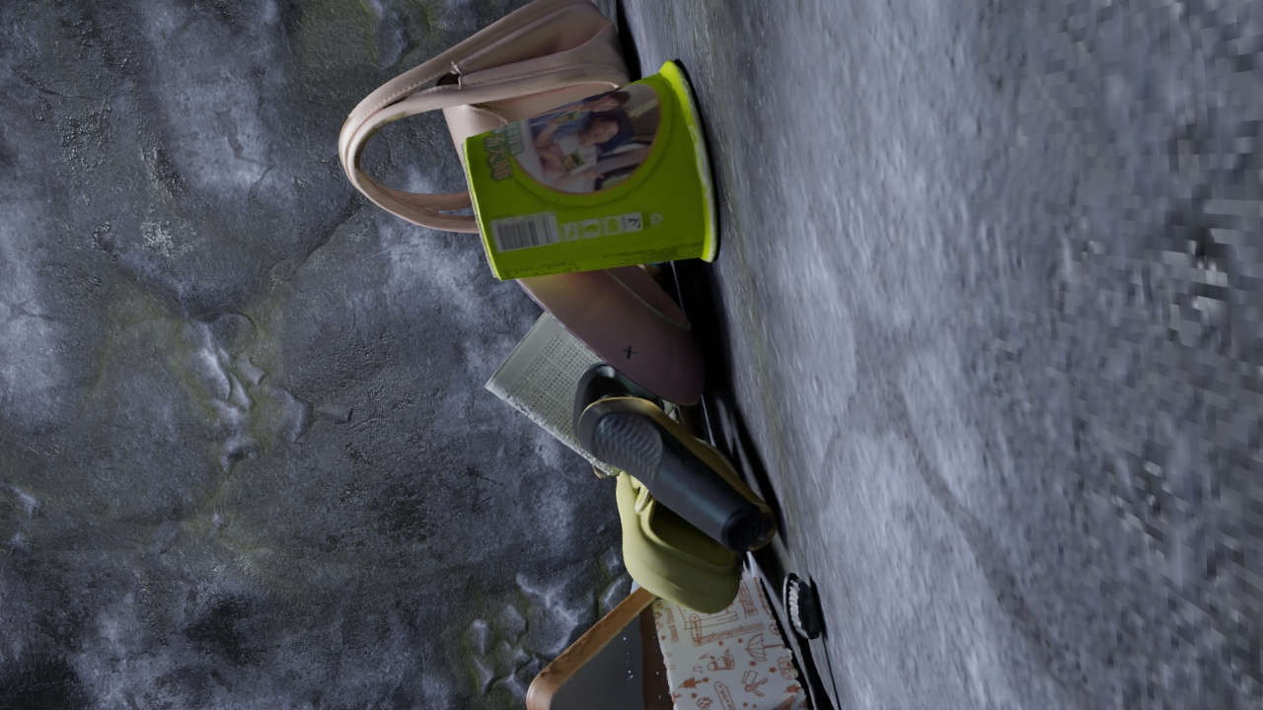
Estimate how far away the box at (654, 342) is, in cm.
74.6
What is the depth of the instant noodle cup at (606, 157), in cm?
50.0
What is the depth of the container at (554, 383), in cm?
66.7
